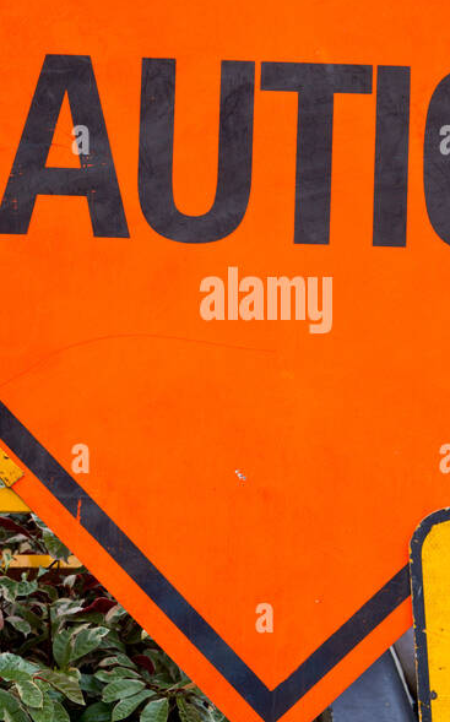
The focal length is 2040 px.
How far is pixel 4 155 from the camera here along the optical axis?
299 cm

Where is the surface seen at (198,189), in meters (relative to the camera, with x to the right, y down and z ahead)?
(-0.04, -0.25, 2.98)

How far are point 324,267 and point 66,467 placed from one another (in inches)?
19.0

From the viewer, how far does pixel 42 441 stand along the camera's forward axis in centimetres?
303

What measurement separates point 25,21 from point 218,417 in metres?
0.64

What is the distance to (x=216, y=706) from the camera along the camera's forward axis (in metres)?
3.16

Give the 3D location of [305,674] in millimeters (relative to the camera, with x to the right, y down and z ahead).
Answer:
(121, 469, 3046)

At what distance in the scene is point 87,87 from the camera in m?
2.97

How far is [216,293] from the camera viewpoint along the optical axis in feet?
9.84

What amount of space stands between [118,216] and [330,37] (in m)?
0.40

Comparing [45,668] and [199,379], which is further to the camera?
[45,668]

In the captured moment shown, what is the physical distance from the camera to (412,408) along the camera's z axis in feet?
9.92

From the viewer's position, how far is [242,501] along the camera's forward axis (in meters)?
3.02

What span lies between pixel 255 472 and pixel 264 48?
622mm

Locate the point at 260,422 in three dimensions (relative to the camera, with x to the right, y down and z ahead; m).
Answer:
(0.05, 0.09, 3.02)

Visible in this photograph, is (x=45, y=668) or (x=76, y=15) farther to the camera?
(x=45, y=668)

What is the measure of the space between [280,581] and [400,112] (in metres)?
0.71

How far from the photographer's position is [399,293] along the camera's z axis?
3.00 m

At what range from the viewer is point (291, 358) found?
9.88ft

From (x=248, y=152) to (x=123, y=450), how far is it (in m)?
0.48
